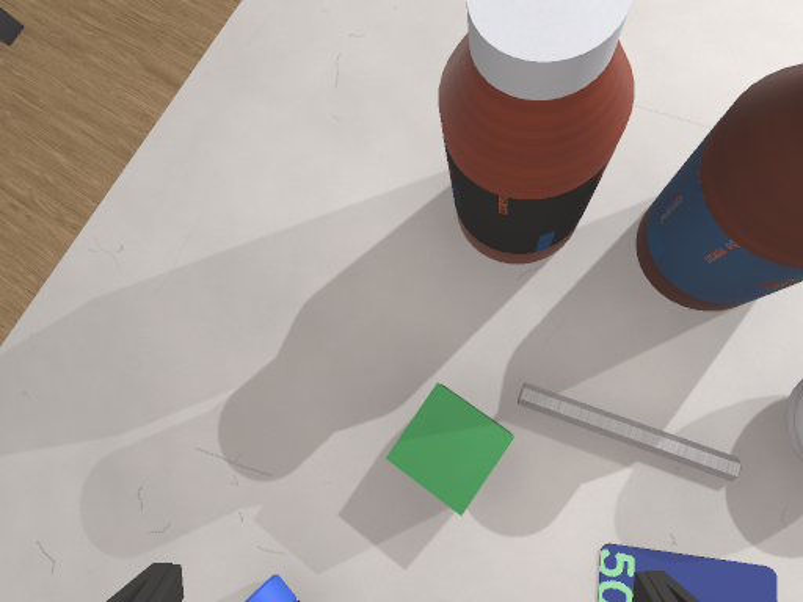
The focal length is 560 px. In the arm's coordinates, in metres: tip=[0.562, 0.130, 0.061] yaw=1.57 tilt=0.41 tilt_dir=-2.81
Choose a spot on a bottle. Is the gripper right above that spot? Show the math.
Bottle: at (532, 119)
Going straight down, the gripper lands at: (436, 518)
Offset right in the image: about 0.029 m
Offset up in the image: about 0.099 m
Image right, in the arm's axes = (cos(yaw), sin(yaw)) = (cos(1.57), sin(1.57)) = (0.001, 1.000)
Image up, in the arm's axes = (-sin(yaw), cos(yaw)) = (-1.000, 0.001)
Move = offset right * image right + offset up * image up = 0.029 * (0.001, 1.000) + 0.099 * (-1.000, 0.001) = (-0.099, 0.029) m
Target = tip + move = (0.562, 0.130) + (-0.099, 0.029) = (0.463, 0.159) m
Distance to move = sqrt((-0.099)^2 + 0.029^2) = 0.103 m
Lined up (within 0.02 m)? 0.103 >= 0.02, so no
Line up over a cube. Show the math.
Cube: at (450, 447)
Going straight down, the gripper lands at: (436, 518)
Offset right in the image: about 0.007 m
Offset up in the image: about 0.027 m
Image right, in the arm's axes = (cos(yaw), sin(yaw)) = (cos(1.57), sin(1.57)) = (0.001, 1.000)
Image up, in the arm's axes = (-sin(yaw), cos(yaw)) = (-1.000, 0.001)
Move = offset right * image right + offset up * image up = 0.007 * (0.001, 1.000) + 0.027 * (-1.000, 0.001) = (-0.027, 0.007) m
Target = tip + move = (0.562, 0.130) + (-0.027, 0.007) = (0.535, 0.137) m
Distance to move = sqrt((-0.027)^2 + 0.007^2) = 0.028 m
Lined up to begin with (within 0.02 m)? 0.028 >= 0.02, so no
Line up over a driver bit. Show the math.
Driver bit: at (631, 431)
Going straight down, the gripper lands at: (436, 518)
Offset right in the image: about 0.066 m
Offset up in the image: about 0.031 m
Image right, in the arm's axes = (cos(yaw), sin(yaw)) = (cos(1.57), sin(1.57)) = (0.001, 1.000)
Image up, in the arm's axes = (-sin(yaw), cos(yaw)) = (-1.000, 0.001)
Move = offset right * image right + offset up * image up = 0.066 * (0.001, 1.000) + 0.031 * (-1.000, 0.001) = (-0.031, 0.066) m
Target = tip + move = (0.562, 0.130) + (-0.031, 0.066) = (0.531, 0.196) m
Distance to move = sqrt((-0.031)^2 + 0.066^2) = 0.073 m
Lined up to begin with (within 0.02 m)? 0.073 >= 0.02, so no
